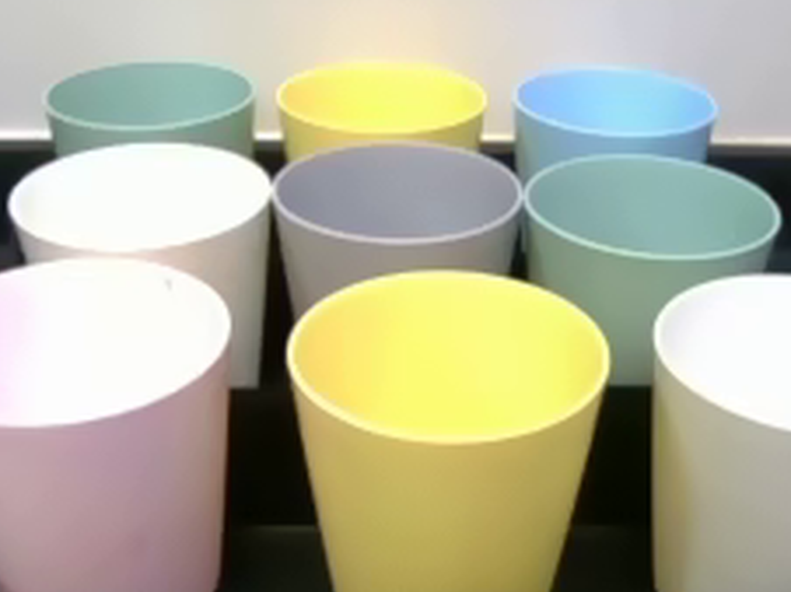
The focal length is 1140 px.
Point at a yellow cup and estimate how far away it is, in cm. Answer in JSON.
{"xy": [449, 359], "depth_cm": 31.3}
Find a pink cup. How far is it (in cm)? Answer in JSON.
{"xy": [57, 366], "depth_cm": 29.8}
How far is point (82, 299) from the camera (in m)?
0.294
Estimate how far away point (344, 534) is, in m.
0.285
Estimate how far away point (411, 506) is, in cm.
26.4
